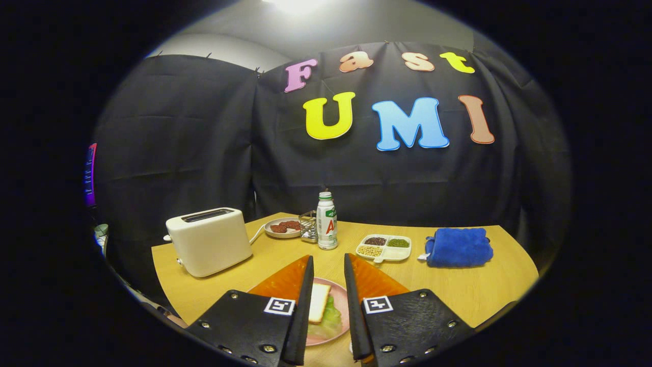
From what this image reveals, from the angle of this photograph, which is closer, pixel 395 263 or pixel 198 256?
pixel 198 256

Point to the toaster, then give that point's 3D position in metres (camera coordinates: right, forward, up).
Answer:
(209,239), at (-0.286, 0.302, -0.135)

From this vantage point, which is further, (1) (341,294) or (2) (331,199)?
(2) (331,199)

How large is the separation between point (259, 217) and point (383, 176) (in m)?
0.94

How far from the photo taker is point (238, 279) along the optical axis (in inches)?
12.23

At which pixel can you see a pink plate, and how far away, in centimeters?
(338, 293), 25.5 centimeters

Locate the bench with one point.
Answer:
(458, 285)

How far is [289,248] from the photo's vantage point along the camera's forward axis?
1.649ft

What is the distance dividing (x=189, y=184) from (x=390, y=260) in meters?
1.08

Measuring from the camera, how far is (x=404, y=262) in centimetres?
37.3

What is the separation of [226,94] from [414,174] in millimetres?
1384

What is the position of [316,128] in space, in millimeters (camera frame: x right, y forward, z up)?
(-75, 881, 401)

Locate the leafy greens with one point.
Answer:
[331,321]

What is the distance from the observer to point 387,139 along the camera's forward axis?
72.1 centimetres

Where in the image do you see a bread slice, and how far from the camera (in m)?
[319,302], 0.220 m

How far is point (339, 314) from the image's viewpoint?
0.665ft

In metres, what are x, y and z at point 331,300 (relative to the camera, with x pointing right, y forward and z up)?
(0.003, 0.240, -0.230)

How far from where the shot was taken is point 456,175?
23.45 inches

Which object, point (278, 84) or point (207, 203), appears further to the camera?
point (278, 84)

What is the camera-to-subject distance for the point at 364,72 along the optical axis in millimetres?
708

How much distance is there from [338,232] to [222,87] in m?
1.37

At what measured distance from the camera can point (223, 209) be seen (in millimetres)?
415
